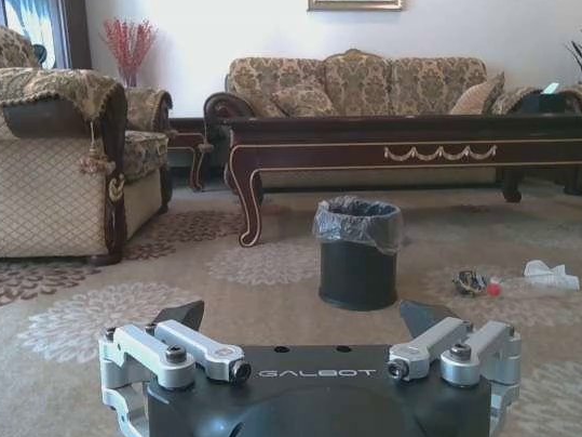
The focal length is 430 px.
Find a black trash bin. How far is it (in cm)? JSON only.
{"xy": [357, 232], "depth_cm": 110.9}
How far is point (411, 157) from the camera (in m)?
1.727
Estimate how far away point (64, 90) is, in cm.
126.4
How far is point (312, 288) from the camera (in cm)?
134.1
